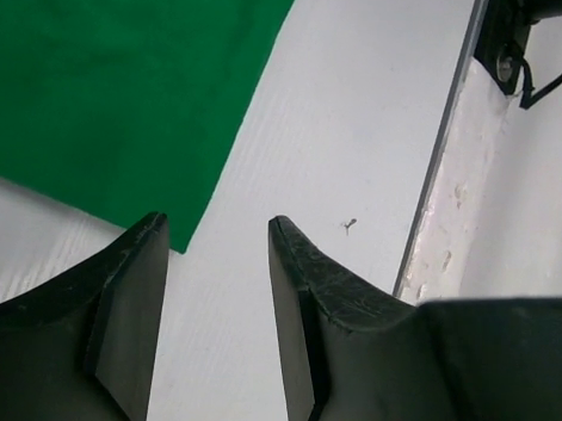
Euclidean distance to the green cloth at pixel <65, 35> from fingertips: 10 cm
